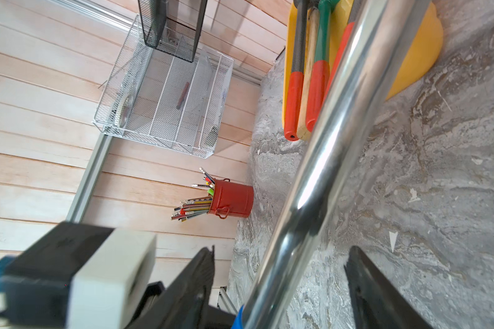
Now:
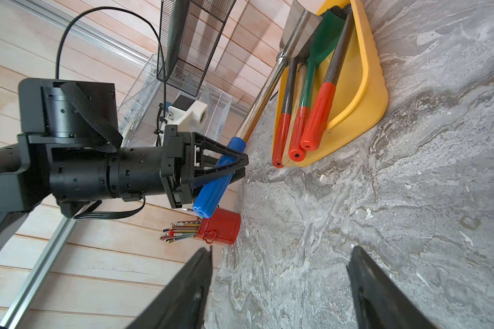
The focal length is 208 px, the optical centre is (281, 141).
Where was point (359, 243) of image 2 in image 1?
[399, 232]
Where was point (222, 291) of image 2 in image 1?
[241, 263]
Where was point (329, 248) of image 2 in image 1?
[358, 233]
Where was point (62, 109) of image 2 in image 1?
moved
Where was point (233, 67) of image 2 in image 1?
[231, 23]
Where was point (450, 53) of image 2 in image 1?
out of view
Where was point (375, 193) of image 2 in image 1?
[423, 169]
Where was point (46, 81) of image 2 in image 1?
moved
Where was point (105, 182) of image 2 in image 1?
moved
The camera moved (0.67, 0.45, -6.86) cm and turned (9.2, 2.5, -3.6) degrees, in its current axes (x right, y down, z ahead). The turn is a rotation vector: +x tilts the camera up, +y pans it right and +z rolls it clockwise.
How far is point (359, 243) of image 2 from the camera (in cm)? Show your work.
Same point in image 1: (399, 232)
Lens distortion: small, but non-square pixels can throw off triangulation
Depth by eye ≈ 27.9 cm
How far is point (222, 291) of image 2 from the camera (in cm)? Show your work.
Same point in image 1: (241, 263)
Lens distortion: small, but non-square pixels can throw off triangulation
Depth by eye ≈ 59.5 cm
